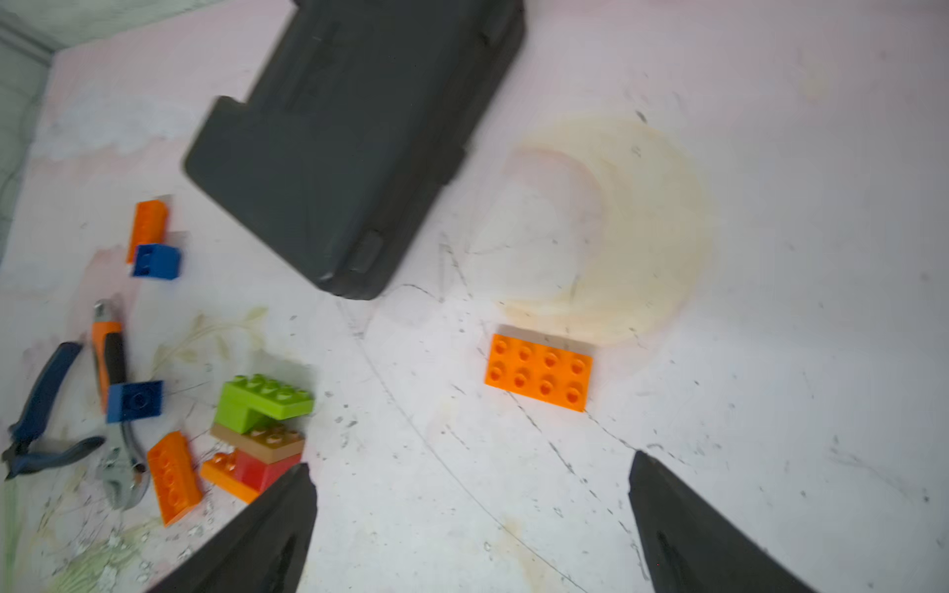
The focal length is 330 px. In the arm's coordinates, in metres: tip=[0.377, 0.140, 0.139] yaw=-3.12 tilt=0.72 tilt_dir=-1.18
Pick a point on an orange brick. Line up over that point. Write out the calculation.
Orange brick: pixel (539, 371)
Going straight down, the gripper lands at: (531, 415)
Gap right in the image ≈ 0.007 m
Gap up in the image ≈ 0.026 m
Image right, in the arm's axes = (cos(yaw), sin(yaw)) = (cos(-3.12), sin(-3.12)) = (-1.000, -0.022)
Image up, in the arm's axes = (-sin(yaw), cos(yaw)) = (0.022, -1.000)
Move = gap right · image right + gap up · image up = 0.007 · (-1.000, -0.022) + 0.026 · (0.022, -1.000) = (-0.006, -0.026) m
Target = tip + move = (0.377, 0.140) + (-0.006, -0.026) = (0.371, 0.114) m
Distance to move = √((-0.006)² + (-0.026)²) = 0.027 m
Lined up before moving (within 0.02 m)? 0.027 ≥ 0.02, so no
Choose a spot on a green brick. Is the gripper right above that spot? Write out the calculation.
Green brick: pixel (258, 398)
Going straight down, the gripper lands at: (531, 415)
Gap right in the image ≈ -0.195 m
Gap up in the image ≈ 0.005 m
Image right, in the arm's axes = (cos(yaw), sin(yaw)) = (cos(-3.12), sin(-3.12)) = (-1.000, -0.022)
Image up, in the arm's axes = (-sin(yaw), cos(yaw)) = (0.022, -1.000)
Move = gap right · image right + gap up · image up = -0.195 · (-1.000, -0.022) + 0.005 · (0.022, -1.000) = (0.195, -0.001) m
Target = tip + move = (0.377, 0.140) + (0.195, -0.001) = (0.572, 0.139) m
Distance to move = √(0.195² + (-0.001)²) = 0.195 m
Lined up (within 0.02 m)? 0.195 ≥ 0.02, so no
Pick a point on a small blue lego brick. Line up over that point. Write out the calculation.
Small blue lego brick: pixel (133, 398)
Going straight down, the gripper lands at: (531, 415)
Gap right in the image ≈ -0.360 m
Gap up in the image ≈ -0.002 m
Image right, in the arm's axes = (cos(yaw), sin(yaw)) = (cos(-3.12), sin(-3.12)) = (-1.000, -0.022)
Image up, in the arm's axes = (-sin(yaw), cos(yaw)) = (0.022, -1.000)
Move = gap right · image right + gap up · image up = -0.360 · (-1.000, -0.022) + (-0.002) · (0.022, -1.000) = (0.360, 0.010) m
Target = tip + move = (0.377, 0.140) + (0.360, 0.010) = (0.737, 0.150) m
Distance to move = √(0.360² + 0.010²) = 0.360 m
Lined up before moving (within 0.02 m)? 0.360 ≥ 0.02, so no
